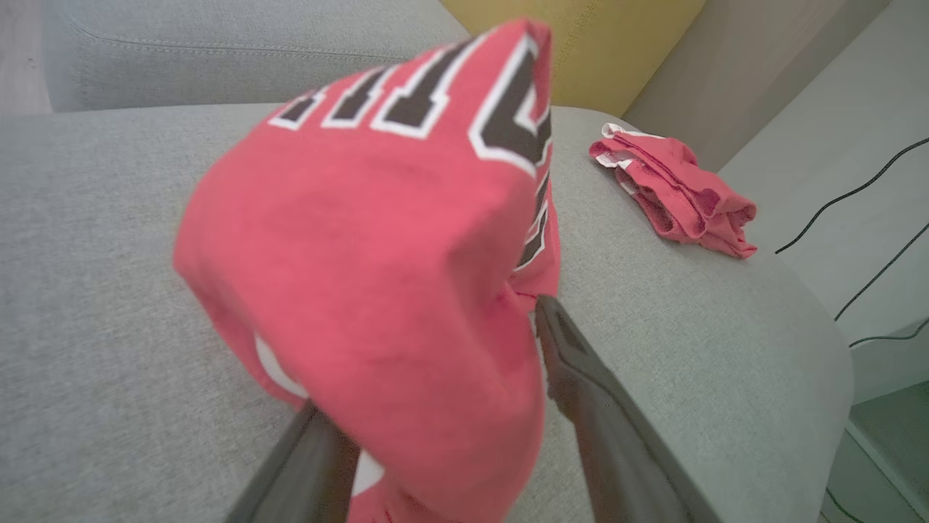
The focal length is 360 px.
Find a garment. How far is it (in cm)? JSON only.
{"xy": [698, 213], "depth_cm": 31.3}
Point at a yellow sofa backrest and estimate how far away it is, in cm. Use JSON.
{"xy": [618, 35], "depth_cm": 54.6}
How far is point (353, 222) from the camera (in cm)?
6.3
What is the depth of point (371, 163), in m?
0.07
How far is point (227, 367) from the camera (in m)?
0.14
